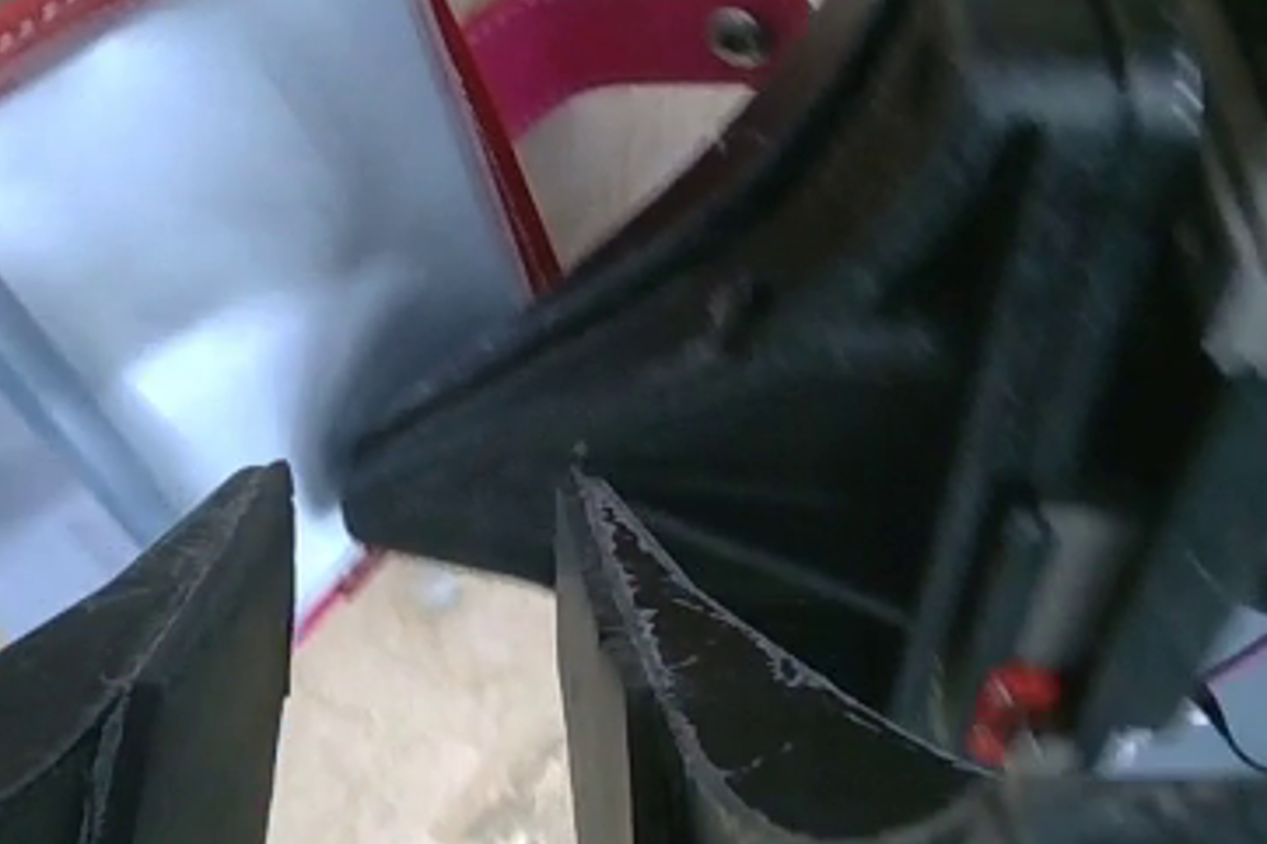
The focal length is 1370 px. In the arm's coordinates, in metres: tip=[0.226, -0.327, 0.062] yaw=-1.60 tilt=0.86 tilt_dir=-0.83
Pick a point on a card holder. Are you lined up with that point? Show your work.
Card holder: at (141, 243)
Where the gripper would land if it went straight down: (220, 387)
Error right in the image: about -0.011 m
Error up in the image: about 0.022 m
Image right, in the arm's axes = (cos(yaw), sin(yaw)) = (cos(-1.60), sin(-1.60)) = (-0.029, -1.000)
Image up, in the arm's axes = (-sin(yaw), cos(yaw)) = (1.000, -0.029)
Move = error right * image right + error up * image up = -0.011 * (-0.029, -1.000) + 0.022 * (1.000, -0.029) = (0.022, 0.010) m
Target = tip + move = (0.226, -0.327) + (0.022, 0.010) = (0.248, -0.317) m
Length of the move = sqrt(0.022^2 + 0.010^2) = 0.024 m
Lined up (within 0.02 m)? 0.024 >= 0.02, so no
